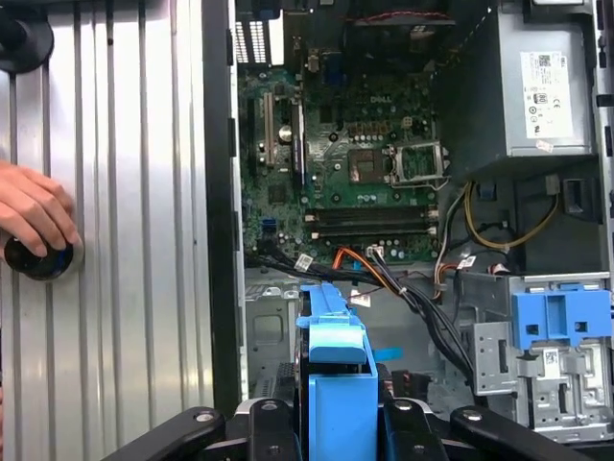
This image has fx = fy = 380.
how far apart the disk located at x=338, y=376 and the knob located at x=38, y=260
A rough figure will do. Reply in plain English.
Approximately 42 cm.
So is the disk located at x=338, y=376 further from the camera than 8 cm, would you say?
yes
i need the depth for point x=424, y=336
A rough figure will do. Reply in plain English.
I'd estimate 47 cm.
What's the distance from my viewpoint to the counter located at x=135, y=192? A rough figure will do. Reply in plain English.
I'd say 47 cm.
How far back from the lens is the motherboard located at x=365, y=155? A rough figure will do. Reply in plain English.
Looks like 46 cm.
